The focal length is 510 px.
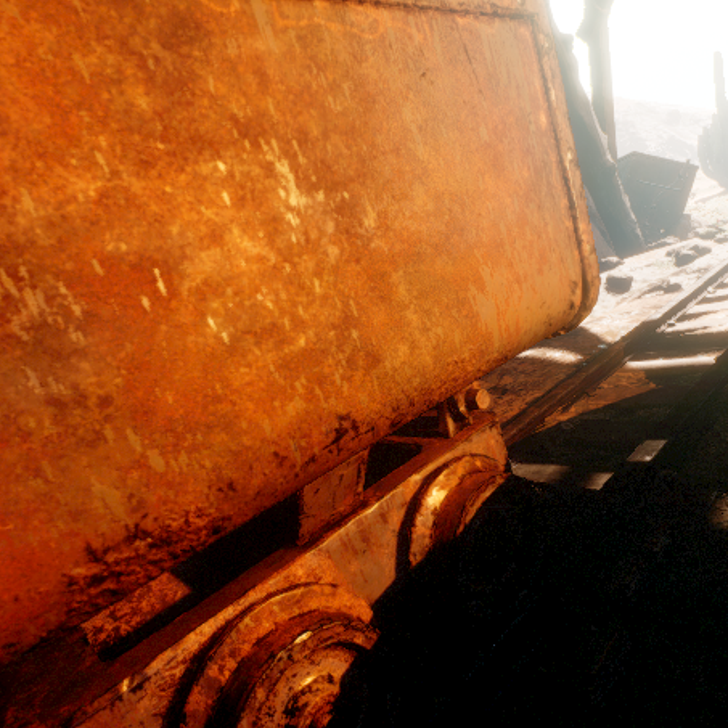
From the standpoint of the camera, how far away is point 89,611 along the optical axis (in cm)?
64

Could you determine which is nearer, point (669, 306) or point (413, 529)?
point (413, 529)

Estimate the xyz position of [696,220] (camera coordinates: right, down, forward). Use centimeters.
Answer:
(510, -217, 766)

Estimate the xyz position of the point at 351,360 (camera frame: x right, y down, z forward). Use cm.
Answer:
(-2, 0, 83)

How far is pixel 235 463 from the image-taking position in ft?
2.34

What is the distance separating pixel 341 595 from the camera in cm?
101

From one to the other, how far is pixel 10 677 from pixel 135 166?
3.11ft

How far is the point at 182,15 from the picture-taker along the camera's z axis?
72cm

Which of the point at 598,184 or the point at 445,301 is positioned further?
the point at 598,184

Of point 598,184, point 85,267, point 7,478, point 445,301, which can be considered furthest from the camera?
point 598,184

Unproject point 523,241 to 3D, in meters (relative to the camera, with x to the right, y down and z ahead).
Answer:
(0.35, -0.26, 1.13)

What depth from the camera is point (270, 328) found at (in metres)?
0.75

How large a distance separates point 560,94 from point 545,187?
0.72 ft

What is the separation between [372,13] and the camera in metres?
0.91

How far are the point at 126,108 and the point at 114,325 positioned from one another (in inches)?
10.0

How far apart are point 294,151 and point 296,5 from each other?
0.70ft

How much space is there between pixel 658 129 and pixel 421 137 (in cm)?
6146

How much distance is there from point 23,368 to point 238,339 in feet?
0.78

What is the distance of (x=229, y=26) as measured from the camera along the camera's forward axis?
0.76 m

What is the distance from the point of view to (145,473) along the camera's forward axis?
64 centimetres

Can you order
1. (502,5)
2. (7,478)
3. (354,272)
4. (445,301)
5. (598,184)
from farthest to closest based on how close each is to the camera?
1. (598,184)
2. (502,5)
3. (445,301)
4. (354,272)
5. (7,478)

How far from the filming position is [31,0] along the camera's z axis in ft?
2.05

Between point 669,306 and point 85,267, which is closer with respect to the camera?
point 85,267
